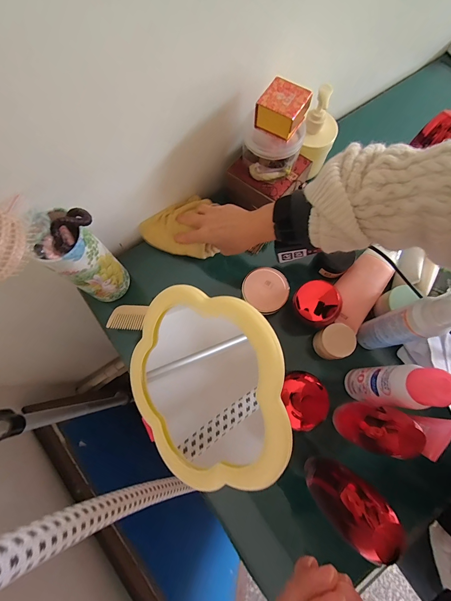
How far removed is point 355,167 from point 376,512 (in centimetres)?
32.1

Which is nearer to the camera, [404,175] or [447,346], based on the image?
[404,175]

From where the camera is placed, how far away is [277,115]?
0.347m

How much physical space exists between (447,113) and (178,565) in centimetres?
104.2

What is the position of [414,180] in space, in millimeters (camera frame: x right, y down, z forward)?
(170, -108, 254)

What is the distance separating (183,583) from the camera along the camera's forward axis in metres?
0.642

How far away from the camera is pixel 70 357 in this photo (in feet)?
2.844

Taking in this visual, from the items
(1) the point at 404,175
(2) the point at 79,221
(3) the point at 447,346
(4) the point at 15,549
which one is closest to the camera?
(4) the point at 15,549

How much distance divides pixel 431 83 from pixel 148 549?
4.016 feet

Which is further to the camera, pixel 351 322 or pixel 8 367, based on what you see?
pixel 8 367

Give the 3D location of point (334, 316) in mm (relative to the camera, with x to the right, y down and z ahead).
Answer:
(159, 23, 413)

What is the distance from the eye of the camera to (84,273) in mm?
357

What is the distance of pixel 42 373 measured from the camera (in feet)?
2.569

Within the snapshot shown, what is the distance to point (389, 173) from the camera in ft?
0.882

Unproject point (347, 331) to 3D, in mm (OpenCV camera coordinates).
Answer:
(172, 43, 398)

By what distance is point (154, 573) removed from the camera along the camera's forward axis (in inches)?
24.06

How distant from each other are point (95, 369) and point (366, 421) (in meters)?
0.929

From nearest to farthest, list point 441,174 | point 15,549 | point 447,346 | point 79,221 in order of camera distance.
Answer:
point 15,549, point 441,174, point 79,221, point 447,346

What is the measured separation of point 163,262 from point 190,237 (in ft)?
0.426

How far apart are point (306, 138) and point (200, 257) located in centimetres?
24.8

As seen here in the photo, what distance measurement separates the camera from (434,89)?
2.097 ft

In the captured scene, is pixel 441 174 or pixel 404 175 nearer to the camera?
pixel 441 174

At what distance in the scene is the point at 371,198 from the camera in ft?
0.905
